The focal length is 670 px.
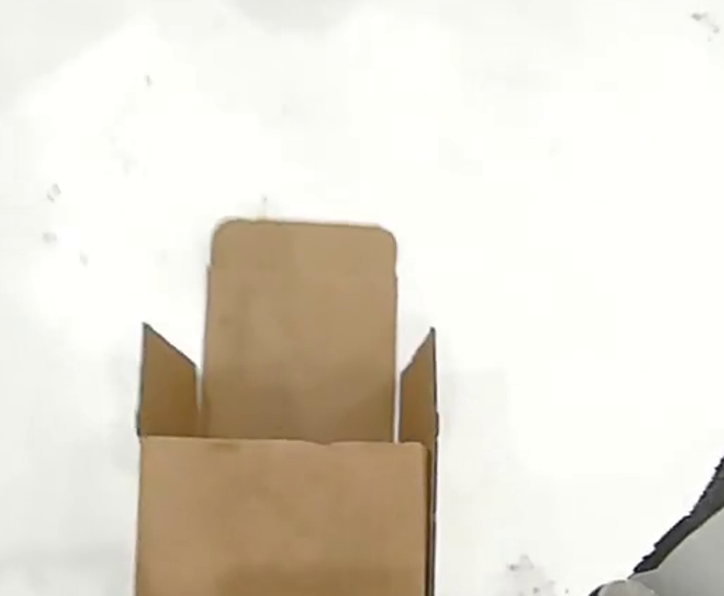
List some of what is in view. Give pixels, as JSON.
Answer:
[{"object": "carton", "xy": [283, 585]}]

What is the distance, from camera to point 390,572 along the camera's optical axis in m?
0.18

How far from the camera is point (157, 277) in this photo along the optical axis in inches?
11.30

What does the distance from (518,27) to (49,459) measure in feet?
0.93

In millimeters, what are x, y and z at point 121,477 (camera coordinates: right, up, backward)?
(-102, -74, -260)

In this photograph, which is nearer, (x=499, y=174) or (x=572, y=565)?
(x=572, y=565)

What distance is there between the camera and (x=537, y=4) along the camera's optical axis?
336 millimetres

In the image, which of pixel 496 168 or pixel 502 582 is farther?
pixel 496 168

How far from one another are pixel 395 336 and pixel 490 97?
0.12 meters

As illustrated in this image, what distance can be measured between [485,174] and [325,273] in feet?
0.28

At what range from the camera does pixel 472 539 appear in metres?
0.26

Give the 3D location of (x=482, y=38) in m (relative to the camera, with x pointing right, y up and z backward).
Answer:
(0.050, 0.115, -0.330)

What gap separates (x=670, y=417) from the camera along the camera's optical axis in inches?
11.04

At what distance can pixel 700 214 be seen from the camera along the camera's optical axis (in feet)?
1.01

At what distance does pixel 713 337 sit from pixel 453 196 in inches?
4.97

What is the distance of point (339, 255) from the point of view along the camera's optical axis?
287 millimetres

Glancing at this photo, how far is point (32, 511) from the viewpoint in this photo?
25.4 cm

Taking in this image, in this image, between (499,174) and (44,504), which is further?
(499,174)
